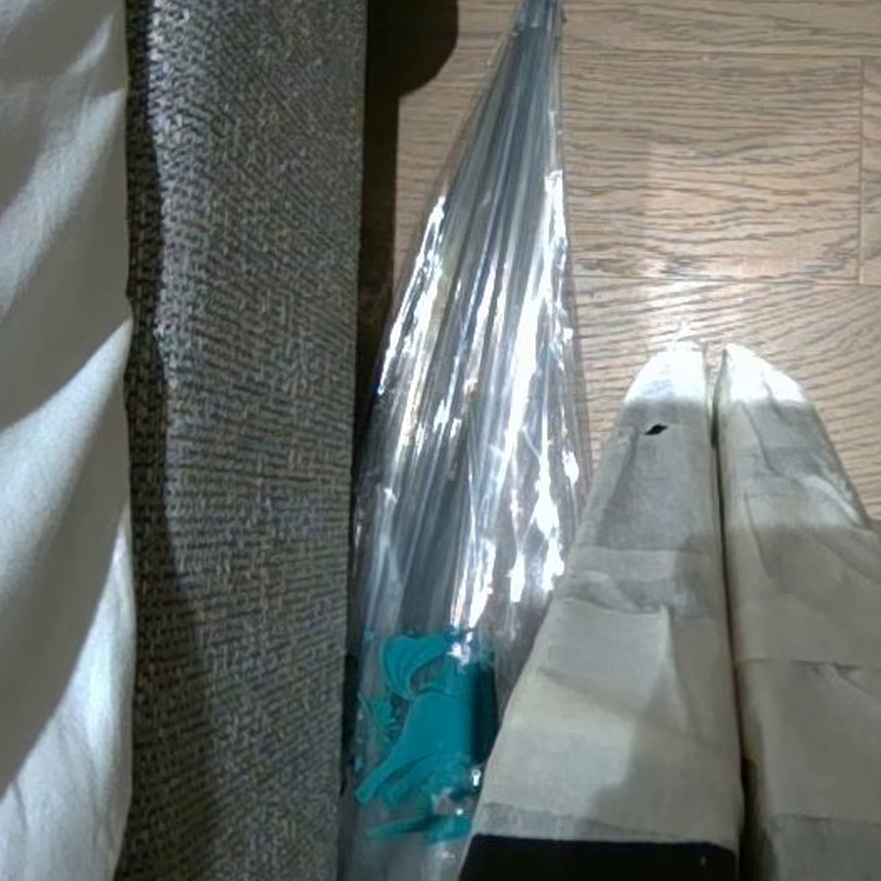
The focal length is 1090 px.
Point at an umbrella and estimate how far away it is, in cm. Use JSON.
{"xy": [474, 451], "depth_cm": 56.5}
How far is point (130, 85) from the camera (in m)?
0.298
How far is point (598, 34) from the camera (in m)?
0.630
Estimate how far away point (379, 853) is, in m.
0.528
